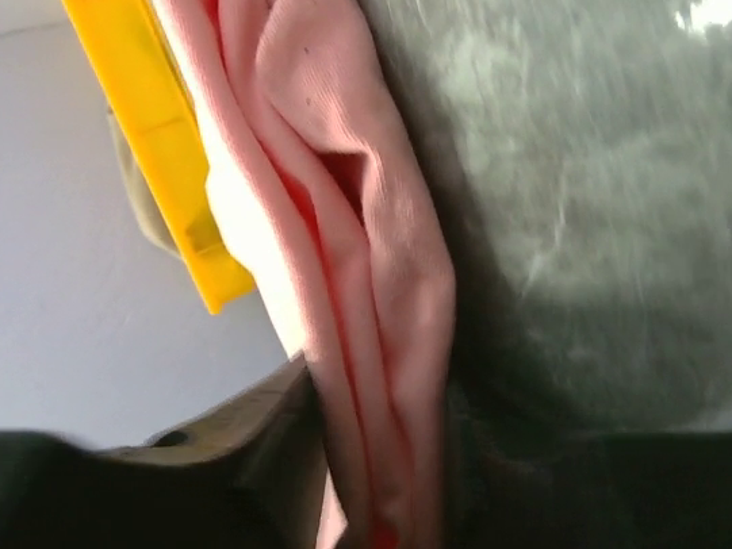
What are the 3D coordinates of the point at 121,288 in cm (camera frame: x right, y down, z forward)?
(-32.8, 1.9, 73.5)

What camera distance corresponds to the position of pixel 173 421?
770 millimetres

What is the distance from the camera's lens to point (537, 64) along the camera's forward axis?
7.1 centimetres

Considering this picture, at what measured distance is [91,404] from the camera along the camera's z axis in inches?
28.92

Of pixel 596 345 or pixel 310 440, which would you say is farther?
pixel 310 440

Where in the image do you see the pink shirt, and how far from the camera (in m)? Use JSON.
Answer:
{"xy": [366, 227], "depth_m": 0.113}

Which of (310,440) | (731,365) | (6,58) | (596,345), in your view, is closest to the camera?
(731,365)

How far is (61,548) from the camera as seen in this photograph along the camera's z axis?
1.49 inches

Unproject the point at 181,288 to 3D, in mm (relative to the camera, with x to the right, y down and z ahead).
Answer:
(-255, 20, 758)

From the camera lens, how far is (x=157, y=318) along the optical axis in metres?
0.75

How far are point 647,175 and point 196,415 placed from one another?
79.7 cm

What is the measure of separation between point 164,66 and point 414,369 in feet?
1.60

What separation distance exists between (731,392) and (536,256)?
3.6 centimetres

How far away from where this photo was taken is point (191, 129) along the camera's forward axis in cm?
51.9

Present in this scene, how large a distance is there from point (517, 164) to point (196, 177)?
0.48 m

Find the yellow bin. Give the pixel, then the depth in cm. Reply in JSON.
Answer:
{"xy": [135, 92], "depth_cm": 50.0}

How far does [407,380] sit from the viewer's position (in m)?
0.11

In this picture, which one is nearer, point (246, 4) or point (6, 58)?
point (246, 4)

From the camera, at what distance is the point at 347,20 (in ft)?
0.36
